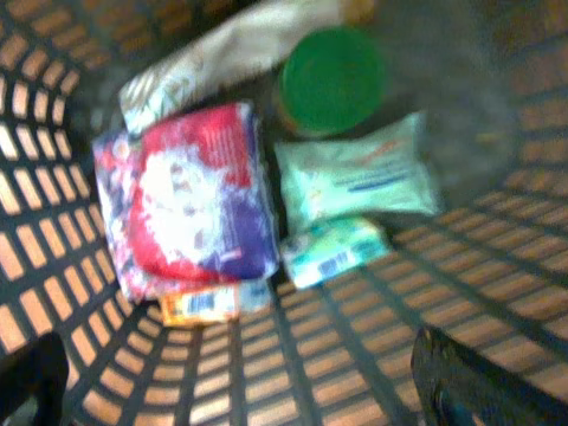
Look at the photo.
So how far away from us is the white packet at column 239, row 51 in this picture?

Approx. 29.8 cm

